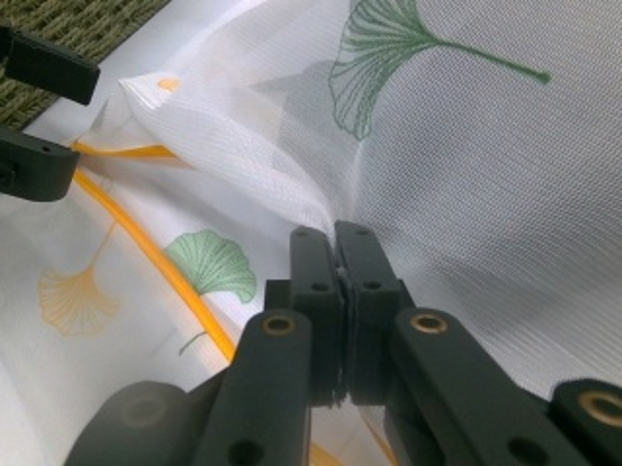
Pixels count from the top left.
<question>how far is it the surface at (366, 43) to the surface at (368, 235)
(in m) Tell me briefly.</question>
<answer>Straight line: 0.091 m.</answer>
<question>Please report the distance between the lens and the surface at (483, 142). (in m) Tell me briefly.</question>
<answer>It's 0.142 m away.</answer>
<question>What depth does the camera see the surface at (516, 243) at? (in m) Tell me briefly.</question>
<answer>The surface at (516, 243) sits about 0.135 m away.</answer>
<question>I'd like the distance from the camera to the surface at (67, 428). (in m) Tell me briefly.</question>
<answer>The depth is 0.168 m.</answer>
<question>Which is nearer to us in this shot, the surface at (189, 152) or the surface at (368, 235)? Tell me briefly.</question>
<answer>The surface at (368, 235) is in front.</answer>
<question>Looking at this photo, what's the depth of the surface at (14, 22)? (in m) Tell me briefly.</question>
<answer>It's roughly 0.248 m from the lens.</answer>
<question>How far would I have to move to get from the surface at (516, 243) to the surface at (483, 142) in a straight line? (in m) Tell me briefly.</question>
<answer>Roughly 0.035 m.</answer>
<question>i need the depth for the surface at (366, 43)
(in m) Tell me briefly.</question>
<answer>Around 0.162 m.</answer>
